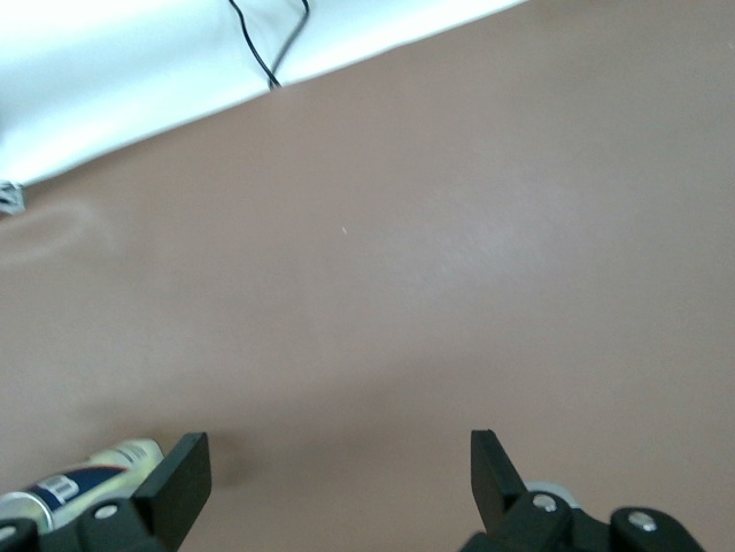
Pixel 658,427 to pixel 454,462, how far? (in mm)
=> 270 mm
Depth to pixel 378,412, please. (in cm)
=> 62.0 cm
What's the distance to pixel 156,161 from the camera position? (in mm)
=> 683 mm
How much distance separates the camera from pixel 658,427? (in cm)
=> 57.4 cm
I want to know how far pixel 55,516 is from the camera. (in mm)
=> 457 mm
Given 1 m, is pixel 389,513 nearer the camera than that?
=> Yes
